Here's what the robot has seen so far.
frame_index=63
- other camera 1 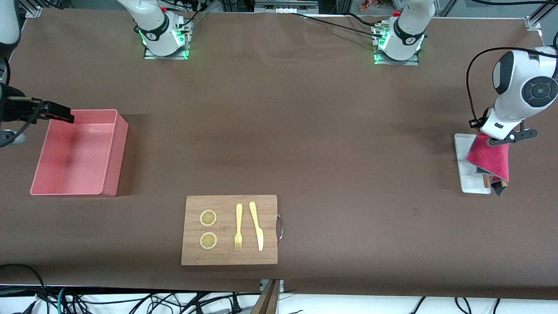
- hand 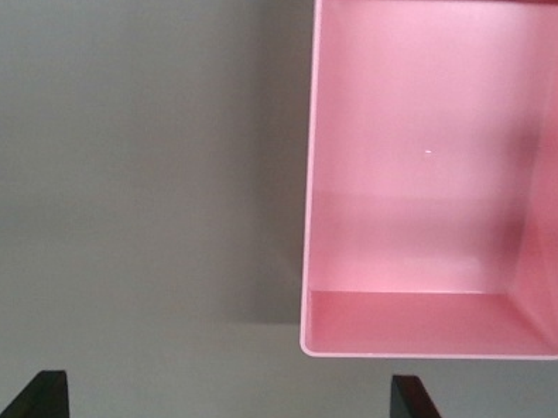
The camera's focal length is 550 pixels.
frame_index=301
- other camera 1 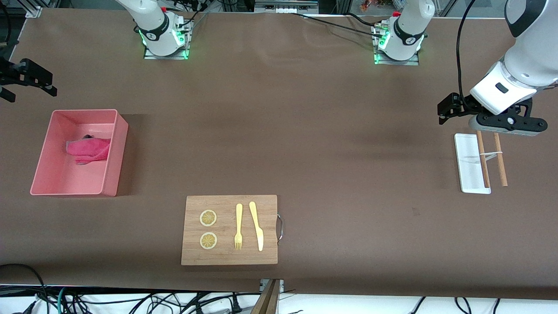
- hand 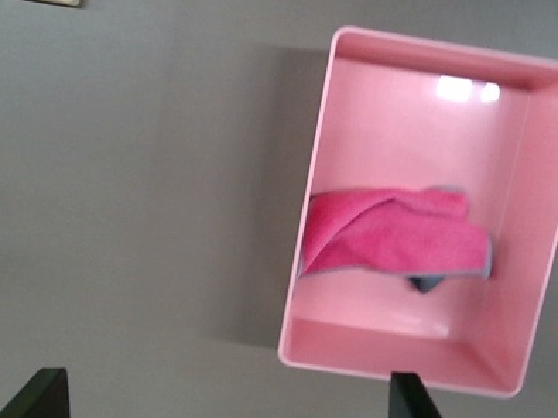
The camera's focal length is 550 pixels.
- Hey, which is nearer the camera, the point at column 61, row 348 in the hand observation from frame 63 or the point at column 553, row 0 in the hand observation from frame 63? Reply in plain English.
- The point at column 553, row 0 in the hand observation from frame 63 is closer to the camera.
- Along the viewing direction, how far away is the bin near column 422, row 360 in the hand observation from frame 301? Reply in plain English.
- Maybe 573 mm.
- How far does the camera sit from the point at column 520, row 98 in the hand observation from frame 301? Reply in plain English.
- Depth: 583 mm.
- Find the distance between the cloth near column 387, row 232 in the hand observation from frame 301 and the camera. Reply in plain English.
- Close to 583 mm.
